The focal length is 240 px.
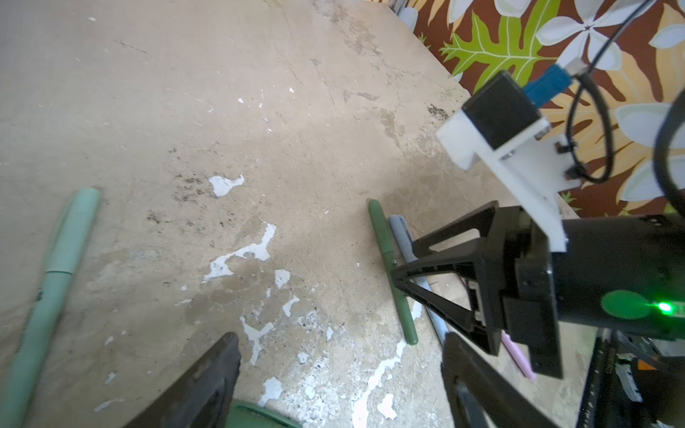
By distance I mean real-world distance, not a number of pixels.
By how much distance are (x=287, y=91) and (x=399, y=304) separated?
0.277m

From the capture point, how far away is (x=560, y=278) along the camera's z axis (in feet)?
0.420

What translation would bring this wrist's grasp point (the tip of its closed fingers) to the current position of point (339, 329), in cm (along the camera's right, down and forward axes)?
(-0.1, 4.3, 11.0)

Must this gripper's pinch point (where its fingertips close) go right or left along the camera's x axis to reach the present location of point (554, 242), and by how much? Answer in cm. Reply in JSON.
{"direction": "right", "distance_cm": 11.1}

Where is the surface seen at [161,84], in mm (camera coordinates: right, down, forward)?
(-186, -124, 249)

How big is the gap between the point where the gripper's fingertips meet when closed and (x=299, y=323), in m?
0.111

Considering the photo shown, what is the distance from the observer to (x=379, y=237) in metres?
0.256

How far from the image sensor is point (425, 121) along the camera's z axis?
0.408 m

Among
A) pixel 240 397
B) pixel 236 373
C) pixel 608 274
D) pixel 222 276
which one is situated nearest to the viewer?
pixel 236 373

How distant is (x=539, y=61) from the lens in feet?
1.580

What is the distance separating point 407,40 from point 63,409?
685 millimetres

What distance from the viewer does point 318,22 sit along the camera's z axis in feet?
1.411

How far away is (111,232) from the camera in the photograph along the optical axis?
0.176 m

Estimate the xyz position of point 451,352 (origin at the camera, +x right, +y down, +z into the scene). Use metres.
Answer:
(0.041, 0.048, 0.088)

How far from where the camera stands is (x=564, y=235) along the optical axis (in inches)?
5.29

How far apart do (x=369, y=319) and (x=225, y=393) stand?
6.04 inches

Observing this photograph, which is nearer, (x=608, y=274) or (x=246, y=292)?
(x=608, y=274)

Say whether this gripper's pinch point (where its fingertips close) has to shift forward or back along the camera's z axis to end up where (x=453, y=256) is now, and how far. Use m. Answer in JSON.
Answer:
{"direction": "forward", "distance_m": 0.058}

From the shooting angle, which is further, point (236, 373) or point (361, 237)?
point (361, 237)

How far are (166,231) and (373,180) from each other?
0.706ft

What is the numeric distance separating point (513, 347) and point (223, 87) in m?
0.418

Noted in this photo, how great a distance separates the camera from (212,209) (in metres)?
0.209

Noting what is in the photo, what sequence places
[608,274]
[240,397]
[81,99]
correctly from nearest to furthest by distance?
[608,274] < [240,397] < [81,99]

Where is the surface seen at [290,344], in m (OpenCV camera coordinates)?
(-0.039, 0.096, 0.185)

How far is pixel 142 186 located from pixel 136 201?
0.014 metres

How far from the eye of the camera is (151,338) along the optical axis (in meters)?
0.158

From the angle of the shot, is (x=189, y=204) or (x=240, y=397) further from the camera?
(x=189, y=204)
